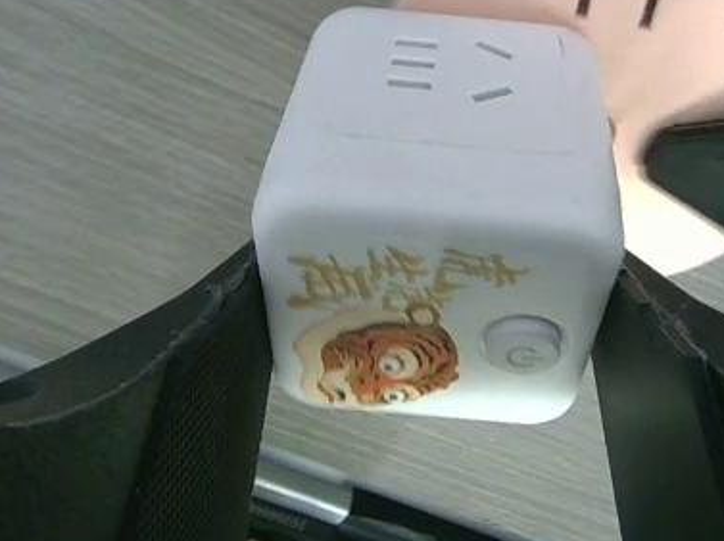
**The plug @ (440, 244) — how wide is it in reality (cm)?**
approx. 5.5 centimetres

